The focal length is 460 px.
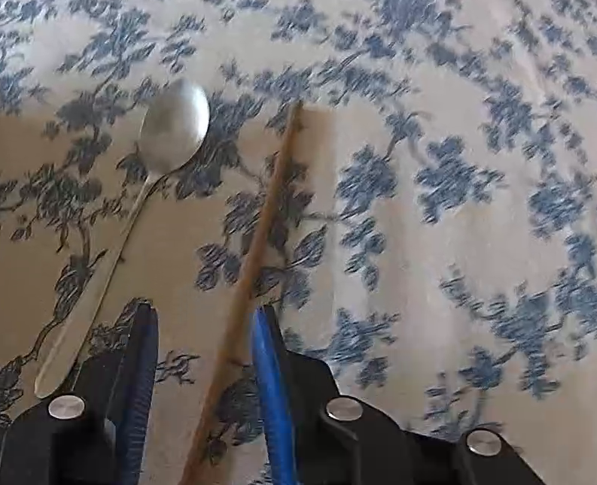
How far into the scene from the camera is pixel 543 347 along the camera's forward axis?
16.1 centimetres

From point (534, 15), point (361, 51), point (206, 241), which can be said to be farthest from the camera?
point (534, 15)

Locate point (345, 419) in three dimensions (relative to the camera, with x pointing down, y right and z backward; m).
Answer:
(0.032, 0.009, -0.079)

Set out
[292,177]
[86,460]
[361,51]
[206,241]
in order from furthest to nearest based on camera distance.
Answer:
[361,51] > [292,177] > [206,241] > [86,460]

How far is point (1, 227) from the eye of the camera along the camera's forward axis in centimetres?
16.0

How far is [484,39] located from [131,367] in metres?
0.30

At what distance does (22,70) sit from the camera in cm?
21.4

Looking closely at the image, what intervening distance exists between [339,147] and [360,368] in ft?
0.33

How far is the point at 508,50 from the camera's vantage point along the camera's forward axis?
277mm

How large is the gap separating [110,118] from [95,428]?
166 millimetres

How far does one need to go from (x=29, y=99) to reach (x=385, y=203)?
18.2cm

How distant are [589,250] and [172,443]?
0.20m

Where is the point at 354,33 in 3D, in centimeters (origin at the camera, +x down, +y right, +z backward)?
(-12.2, 3.8, -25.5)

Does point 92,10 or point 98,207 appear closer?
point 98,207

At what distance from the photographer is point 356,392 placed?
145 millimetres

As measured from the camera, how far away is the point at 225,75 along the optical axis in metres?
0.22

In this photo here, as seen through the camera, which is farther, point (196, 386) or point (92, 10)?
point (92, 10)

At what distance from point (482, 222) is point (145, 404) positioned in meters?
0.16

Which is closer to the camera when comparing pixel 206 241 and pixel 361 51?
pixel 206 241

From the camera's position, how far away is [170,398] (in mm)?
137

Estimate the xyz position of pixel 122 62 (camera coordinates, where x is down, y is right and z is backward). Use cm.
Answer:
(-9.8, -9.3, -22.4)

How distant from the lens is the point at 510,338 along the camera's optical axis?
0.16 m

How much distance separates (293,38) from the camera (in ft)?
0.82
